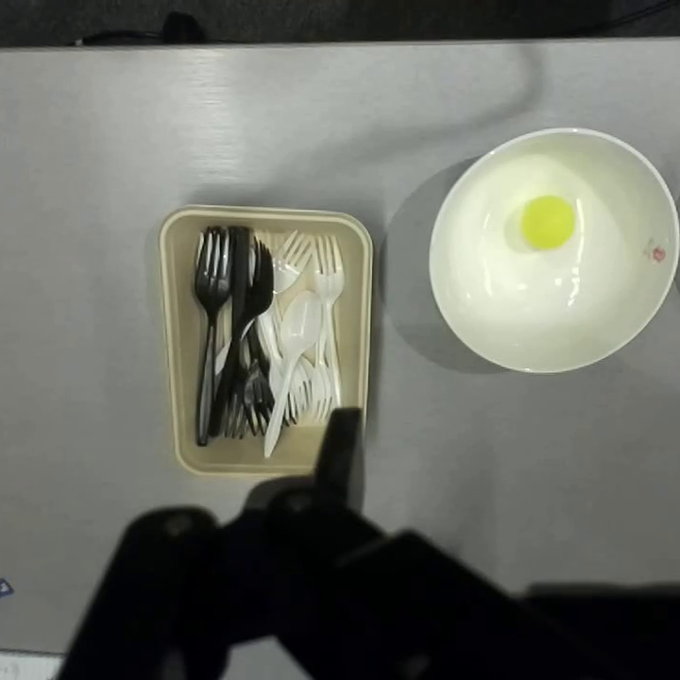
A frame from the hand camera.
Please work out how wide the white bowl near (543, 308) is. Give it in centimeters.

17.8cm.

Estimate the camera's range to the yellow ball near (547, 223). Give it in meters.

0.519m.

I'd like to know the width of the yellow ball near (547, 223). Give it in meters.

0.041m.

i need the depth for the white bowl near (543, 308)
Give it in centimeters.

56.2cm.

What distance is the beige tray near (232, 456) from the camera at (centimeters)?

58.5cm.

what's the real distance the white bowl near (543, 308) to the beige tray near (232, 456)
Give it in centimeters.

28.7cm.

